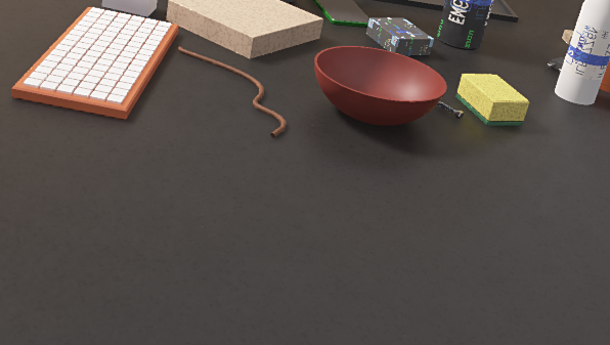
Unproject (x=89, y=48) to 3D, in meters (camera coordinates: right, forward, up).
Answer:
(-0.271, 1.181, 0.156)

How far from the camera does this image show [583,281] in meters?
0.93

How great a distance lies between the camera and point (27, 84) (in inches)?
41.46

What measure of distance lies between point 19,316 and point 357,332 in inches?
10.72

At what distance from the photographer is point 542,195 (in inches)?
42.59

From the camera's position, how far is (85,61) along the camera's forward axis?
1.14 metres

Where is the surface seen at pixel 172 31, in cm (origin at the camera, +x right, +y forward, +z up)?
(-18.2, 128.7, 19.4)

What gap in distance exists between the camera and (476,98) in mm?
1253

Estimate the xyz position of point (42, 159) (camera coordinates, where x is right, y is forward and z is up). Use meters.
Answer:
(-0.264, 0.946, 0.013)

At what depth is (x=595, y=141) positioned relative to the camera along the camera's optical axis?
49.31 inches

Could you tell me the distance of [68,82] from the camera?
107.5 cm

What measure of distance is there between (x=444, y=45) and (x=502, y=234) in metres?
0.58

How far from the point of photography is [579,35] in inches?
52.60

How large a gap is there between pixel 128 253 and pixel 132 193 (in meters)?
0.10

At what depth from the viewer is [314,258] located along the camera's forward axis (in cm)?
87.6
